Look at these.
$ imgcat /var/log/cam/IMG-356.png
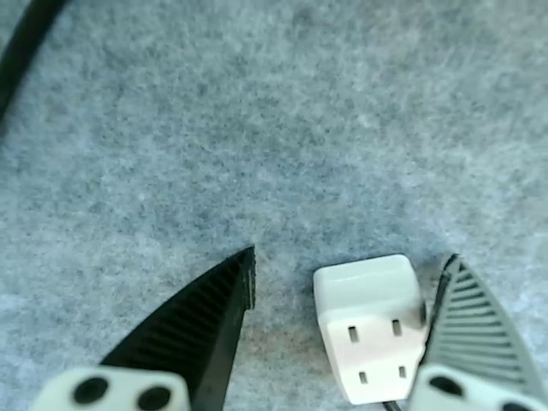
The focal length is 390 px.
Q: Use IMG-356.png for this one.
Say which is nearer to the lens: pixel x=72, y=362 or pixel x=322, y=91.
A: pixel x=322, y=91
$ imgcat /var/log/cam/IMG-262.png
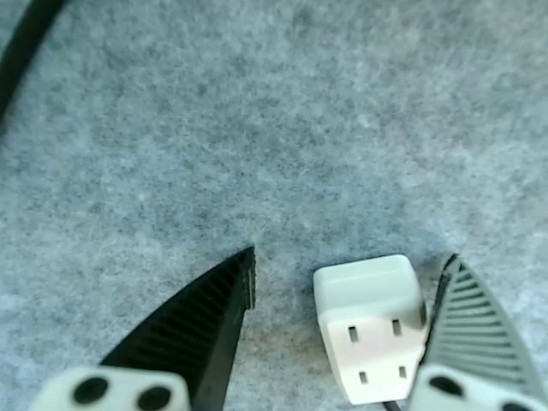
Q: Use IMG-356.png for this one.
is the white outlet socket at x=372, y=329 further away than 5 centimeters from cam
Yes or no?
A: Yes.
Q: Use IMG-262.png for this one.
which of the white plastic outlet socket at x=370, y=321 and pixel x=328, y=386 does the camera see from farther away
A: pixel x=328, y=386
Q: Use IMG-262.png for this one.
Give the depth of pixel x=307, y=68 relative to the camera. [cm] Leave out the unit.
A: 9.4
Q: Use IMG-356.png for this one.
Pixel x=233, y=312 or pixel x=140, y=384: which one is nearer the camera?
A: pixel x=140, y=384
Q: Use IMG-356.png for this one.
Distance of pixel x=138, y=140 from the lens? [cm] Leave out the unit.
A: 10.3
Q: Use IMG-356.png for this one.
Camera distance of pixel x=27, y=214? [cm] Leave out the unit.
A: 11.5
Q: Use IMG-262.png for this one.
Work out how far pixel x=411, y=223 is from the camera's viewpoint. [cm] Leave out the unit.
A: 11.4
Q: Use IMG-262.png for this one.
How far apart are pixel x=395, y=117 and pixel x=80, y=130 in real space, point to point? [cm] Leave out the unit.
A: 8.2
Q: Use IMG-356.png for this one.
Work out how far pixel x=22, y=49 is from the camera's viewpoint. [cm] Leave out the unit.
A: 9.1
